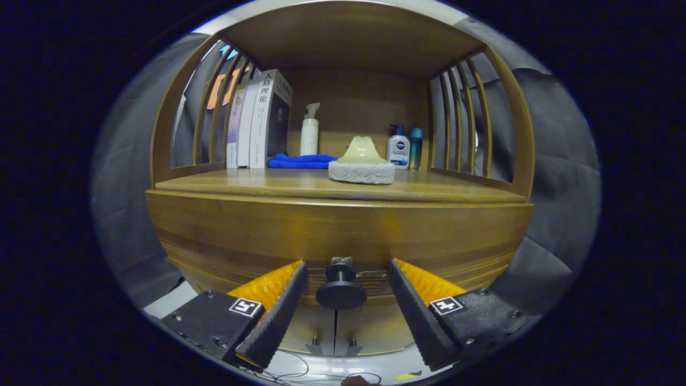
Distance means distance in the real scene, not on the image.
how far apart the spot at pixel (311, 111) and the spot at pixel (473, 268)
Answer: 51.8 centimeters
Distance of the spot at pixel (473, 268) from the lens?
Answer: 15.6 centimeters
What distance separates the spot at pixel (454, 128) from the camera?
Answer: 33.5 centimeters
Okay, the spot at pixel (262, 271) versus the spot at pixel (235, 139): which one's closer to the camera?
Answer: the spot at pixel (262, 271)
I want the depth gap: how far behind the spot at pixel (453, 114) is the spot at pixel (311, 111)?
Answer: 8.0 centimeters
